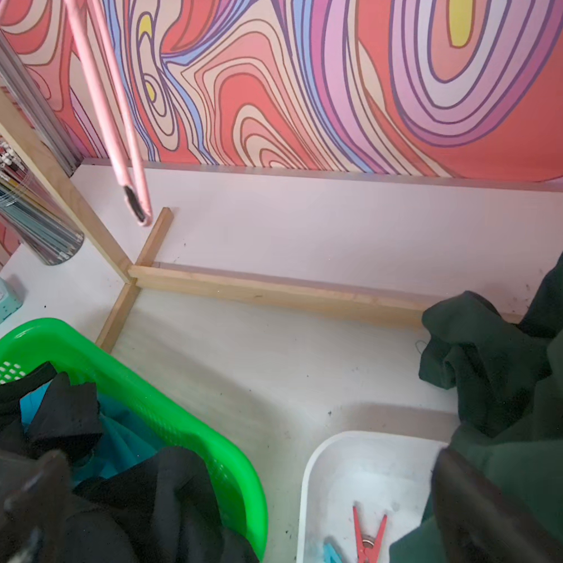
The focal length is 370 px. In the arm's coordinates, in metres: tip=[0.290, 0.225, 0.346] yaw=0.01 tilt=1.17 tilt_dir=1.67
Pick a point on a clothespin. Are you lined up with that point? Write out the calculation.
Clothespin: at (369, 547)
Going straight down, the gripper lands at: (328, 562)
Gap right in the image ≈ 0.037 m
Gap up in the image ≈ 0.012 m
Image right, in the arm's axes = (cos(yaw), sin(yaw)) = (cos(0.01), sin(0.01)) = (1.000, 0.010)
Image up, in the arm's axes = (-sin(yaw), cos(yaw)) = (-0.010, 1.000)
Move = gap right · image right + gap up · image up = 0.037 · (1.000, 0.010) + 0.012 · (-0.010, 1.000) = (0.037, 0.012) m
New position = tip + move = (0.290, 0.225) + (0.037, 0.012) = (0.327, 0.237) m
Length of the move = √(0.037² + 0.012²) = 0.039 m
Lined up (within 0.02 m)? 0.039 ≥ 0.02, so no
